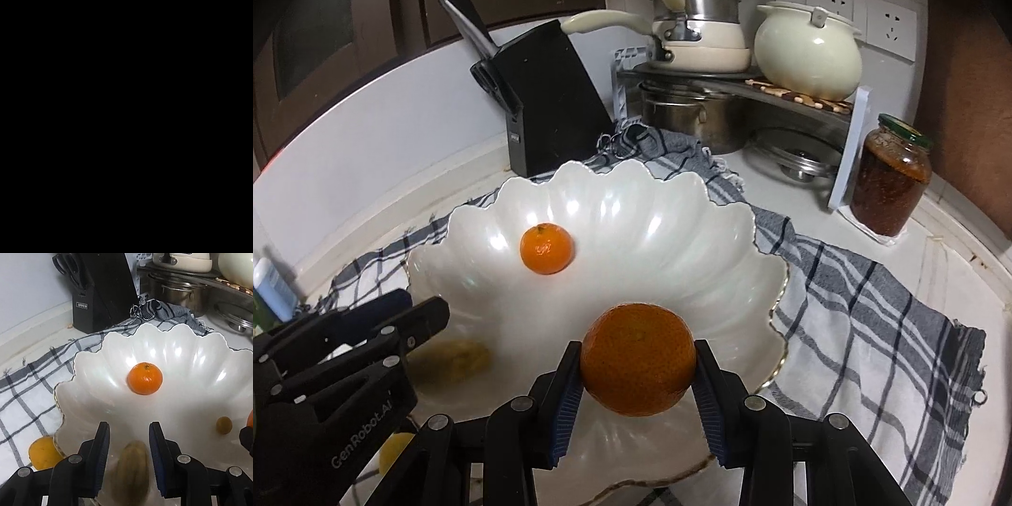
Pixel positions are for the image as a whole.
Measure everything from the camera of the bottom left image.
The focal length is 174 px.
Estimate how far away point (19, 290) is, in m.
0.287
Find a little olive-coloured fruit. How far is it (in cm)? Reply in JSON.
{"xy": [224, 424], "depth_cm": 19.0}
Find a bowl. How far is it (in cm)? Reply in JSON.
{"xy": [201, 349], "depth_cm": 26.8}
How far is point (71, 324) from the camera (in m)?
0.424
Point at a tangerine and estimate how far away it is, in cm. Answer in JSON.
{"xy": [144, 378], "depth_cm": 23.1}
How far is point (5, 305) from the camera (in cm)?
28.1
